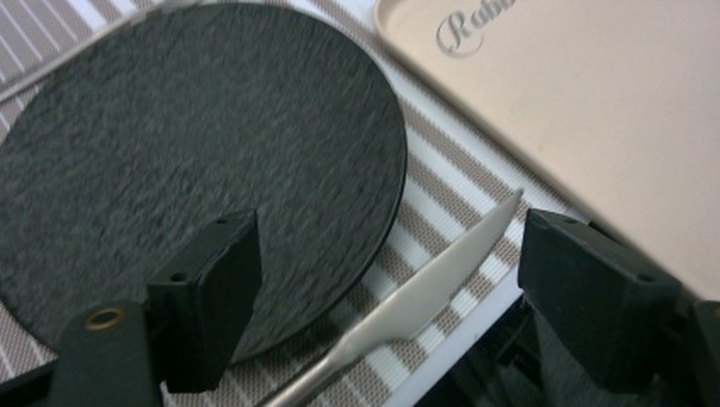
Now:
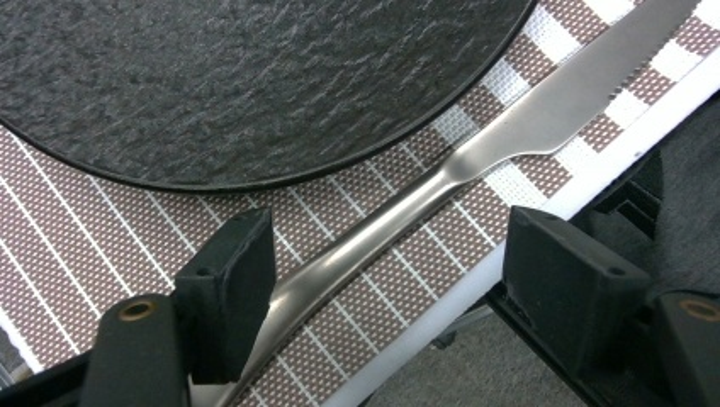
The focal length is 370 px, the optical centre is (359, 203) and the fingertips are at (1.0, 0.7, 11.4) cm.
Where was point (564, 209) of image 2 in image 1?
[422, 385]
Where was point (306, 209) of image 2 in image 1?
[238, 388]
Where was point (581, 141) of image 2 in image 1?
[434, 328]
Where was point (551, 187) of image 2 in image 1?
[413, 364]
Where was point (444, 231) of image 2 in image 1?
[334, 400]
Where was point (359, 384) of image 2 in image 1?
out of view
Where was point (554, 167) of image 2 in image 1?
[415, 348]
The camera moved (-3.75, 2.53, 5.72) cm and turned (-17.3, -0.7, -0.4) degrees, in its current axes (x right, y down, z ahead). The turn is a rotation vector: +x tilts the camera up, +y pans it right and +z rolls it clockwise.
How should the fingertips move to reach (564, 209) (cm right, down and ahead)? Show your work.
Match in image 1: (422, 385)
Lens distortion: small
Without the rotation = (422, 385) rotated by (17.3, 0.7, 0.4) degrees = (420, 262)
Shift in x = 420 - 564 = -144 px
Pixels from centre = 420 - 359 = 61 px
Depth = (focal length × move right - pixels from centre × move ahead) / shift = (370 × (-3.75) - 61 × 5.72) / (-144) = (-1387.5 - 348.92) / (-144) = -1736.42 / (-144) = 12.1 cm
Right of the camera = (x - centre x) × depth / focal length = (564 - 359) × 12.1 / 370 = 6.7 cm
Down from the camera = (y - centre y) × depth / focal length = (209 - 203) × 12.1 / 370 = 0.2 cm
From the fingertips = (right, down, depth) - fingertips = (6.7, 0.2, 12.1) - (1.0, 0.7, 11.4) = (5.7, -0.5, 0.7) cm
If I closed now, would that point be between the fingertips? no
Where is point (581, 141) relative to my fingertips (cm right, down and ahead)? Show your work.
Match in image 1: (434, 328)
Lens distortion: small
Without the rotation = (434, 328) rotated by (17.3, 0.7, 0.4) degrees = (434, 212)
Shift in x = 434 - 581 = -147 px
Pixels from centre = 434 - 359 = 75 px
Depth = (focal length × move right - pixels from centre × move ahead) / shift = (370 × (-3.75) - 75 × 5.72) / (-147) = (-1387.5 - 429) / (-147) = -1816.5 / (-147) = 12.4 cm
Right of the camera = (x - centre x) × depth / focal length = (581 - 359) × 12.4 / 370 = 7.4 cm
Down from the camera = (y - centre y) × depth / focal length = (141 - 203) × 12.4 / 370 = -2.1 cm
From the fingertips = (right, down, depth) - fingertips = (7.4, -2.1, 12.4) - (1.0, 0.7, 11.4) = (6.4, -2.8, 1.0) cm
If I closed now, would that point be between the fingertips? no
